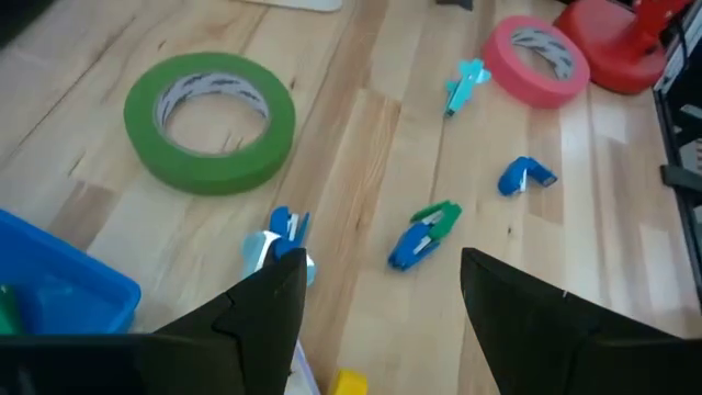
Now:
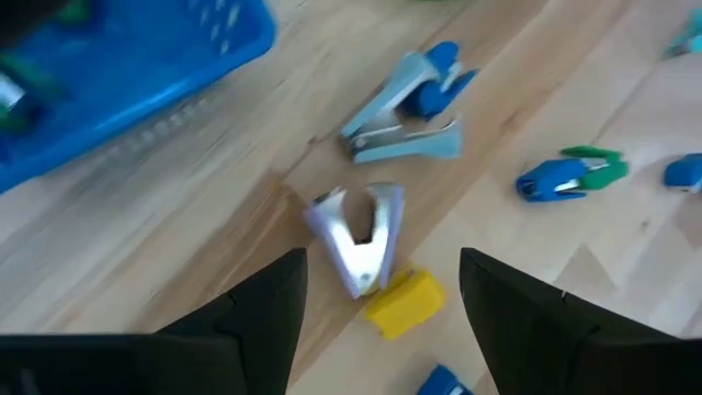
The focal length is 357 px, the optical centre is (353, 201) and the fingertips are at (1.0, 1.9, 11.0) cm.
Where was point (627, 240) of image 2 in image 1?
[505, 249]
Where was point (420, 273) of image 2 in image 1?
[343, 373]
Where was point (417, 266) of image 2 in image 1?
[344, 369]
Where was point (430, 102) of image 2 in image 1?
[285, 251]
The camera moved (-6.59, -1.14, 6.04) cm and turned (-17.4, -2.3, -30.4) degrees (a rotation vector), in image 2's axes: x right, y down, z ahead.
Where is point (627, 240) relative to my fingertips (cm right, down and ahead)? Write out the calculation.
In image 1: (505, 249)
Lens distortion: small
Without the rotation = (505, 249) rotated by (17.4, 2.3, 30.4) degrees = (500, 219)
Disparity in x = 500 − 627 = -127 px
Pixels from centre = 500 − 353 = 147 px
Depth = (focal length × move right − pixels from centre × move ahead) ÷ disparity = (357 × (-6.59) − 147 × 6.04) ÷ (-127) = (-2352.63 − 887.88) ÷ (-127) = -3240.51 ÷ (-127) = 25.5 cm
Right of the camera ≈ 19.9 cm
Down from the camera ≈ 2.9 cm
From the fingertips = (right, down, depth) − fingertips = (19.9, 2.9, 25.5) − (1.0, 1.9, 11.0) = (18.9, 1.0, 14.5) cm
Would the fingertips close on that exact spot? no
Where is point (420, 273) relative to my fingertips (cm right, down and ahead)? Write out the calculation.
In image 1: (343, 373)
Lens distortion: small
Without the rotation = (343, 373) rotated by (17.4, 2.3, 30.4) degrees = (306, 235)
Disparity in x = 306 − 420 = -114 px
Pixels from centre = 306 − 353 = -47 px
Depth = (focal length × move right − pixels from centre × move ahead) ÷ disparity = (357 × (-6.59) − (-47) × 6.04) ÷ (-114) = (-2352.63 − (-283.88)) ÷ (-114) = -2068.75 ÷ (-114) = 18.1 cm
Right of the camera = (x − centre x) × depth ÷ focal length = (420 − 353) × 18.1 ÷ 357 = 3.4 cm
Down from the camera = (y − centre y) × depth ÷ focal length = (273 − 201) × 18.1 ÷ 357 = 3.7 cm
From the fingertips = (right, down, depth) − fingertips = (3.4, 3.7, 18.1) − (1.0, 1.9, 11.0) = (2.4, 1.8, 7.1) cm
Would the fingertips close on that exact spot? no
